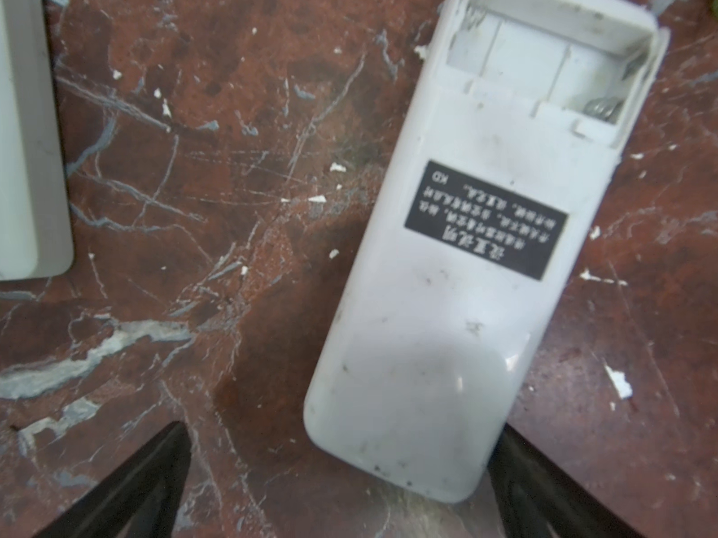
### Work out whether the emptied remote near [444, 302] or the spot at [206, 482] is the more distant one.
spot at [206, 482]

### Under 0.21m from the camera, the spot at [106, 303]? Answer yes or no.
Yes

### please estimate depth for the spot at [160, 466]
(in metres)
0.077

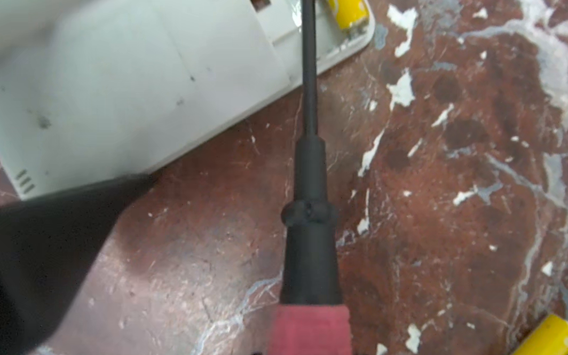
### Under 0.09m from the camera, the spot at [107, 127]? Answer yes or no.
No

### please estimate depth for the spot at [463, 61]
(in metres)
0.124

